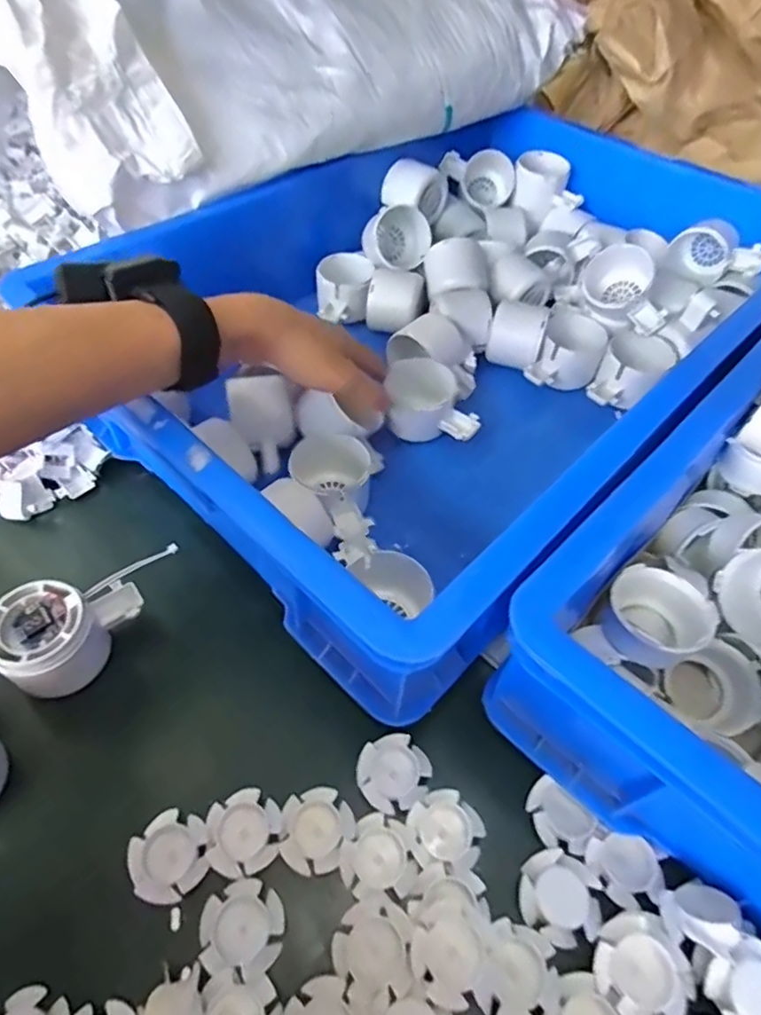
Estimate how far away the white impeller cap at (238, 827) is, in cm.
31.4
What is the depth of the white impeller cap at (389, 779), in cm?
33.5
